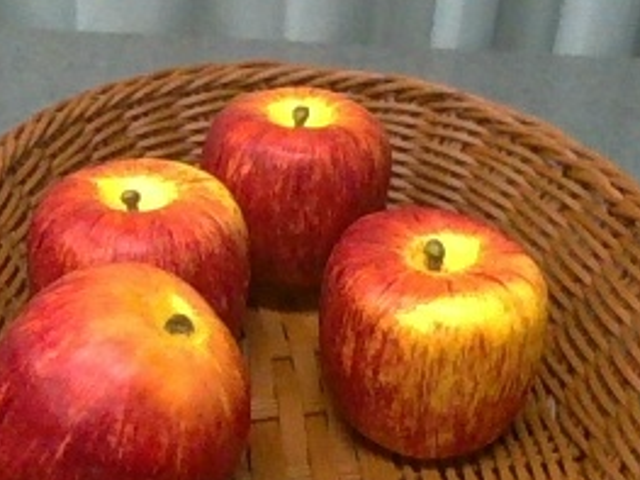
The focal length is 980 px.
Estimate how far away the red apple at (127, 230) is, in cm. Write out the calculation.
Actual size ≈ 6.8 cm
Endpoints: (35, 212), (247, 255)
Size in pixels = √((247 − 35)² + (255 − 212)²) = 216 px
Distance = focal length × actual size / size in pixels = 980 × 6.8 / 216 = 30.9 cm
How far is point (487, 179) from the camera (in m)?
0.39
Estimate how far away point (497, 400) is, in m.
0.28
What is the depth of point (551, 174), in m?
0.37
